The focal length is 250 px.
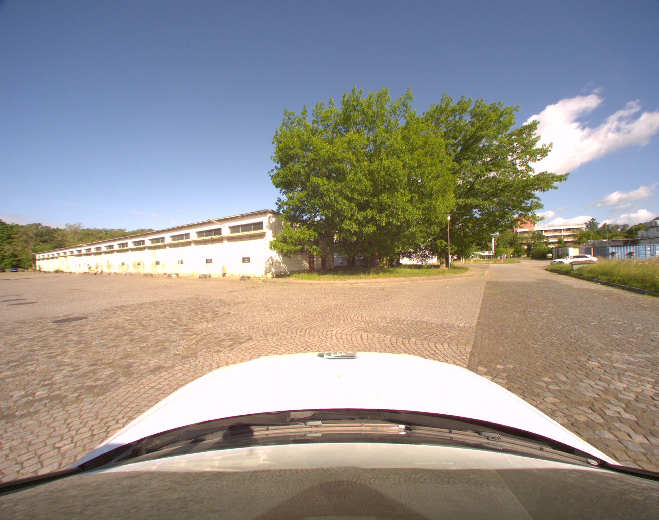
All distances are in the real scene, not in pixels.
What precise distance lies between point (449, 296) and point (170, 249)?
32151 millimetres

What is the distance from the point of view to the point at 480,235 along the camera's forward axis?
84.2 ft

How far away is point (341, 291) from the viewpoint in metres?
12.0

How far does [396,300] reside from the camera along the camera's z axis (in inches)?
346

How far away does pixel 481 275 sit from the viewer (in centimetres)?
2165

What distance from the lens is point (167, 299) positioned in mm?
10408

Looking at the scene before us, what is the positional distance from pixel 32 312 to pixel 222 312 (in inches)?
259

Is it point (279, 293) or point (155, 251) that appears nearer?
point (279, 293)

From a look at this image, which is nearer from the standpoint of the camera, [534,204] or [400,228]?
[400,228]

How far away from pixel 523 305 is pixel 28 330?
1322 cm

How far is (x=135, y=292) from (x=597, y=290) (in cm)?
2273

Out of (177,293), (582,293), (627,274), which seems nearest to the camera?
(582,293)

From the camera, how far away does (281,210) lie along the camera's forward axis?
1907 cm

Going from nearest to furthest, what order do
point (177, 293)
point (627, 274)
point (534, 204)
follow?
point (177, 293) → point (627, 274) → point (534, 204)

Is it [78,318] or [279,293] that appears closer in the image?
[78,318]

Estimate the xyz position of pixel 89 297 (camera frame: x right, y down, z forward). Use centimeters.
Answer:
(-1176, 185, 1184)

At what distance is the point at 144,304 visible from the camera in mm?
9057

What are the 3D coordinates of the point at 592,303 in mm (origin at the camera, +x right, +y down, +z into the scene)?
(8068, 1400, 7711)

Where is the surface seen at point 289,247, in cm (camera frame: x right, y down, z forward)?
(-314, -77, 1732)

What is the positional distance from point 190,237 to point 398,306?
26.8 meters

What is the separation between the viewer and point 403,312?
6985mm

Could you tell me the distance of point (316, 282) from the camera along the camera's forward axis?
643 inches

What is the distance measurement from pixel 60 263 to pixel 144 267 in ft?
142
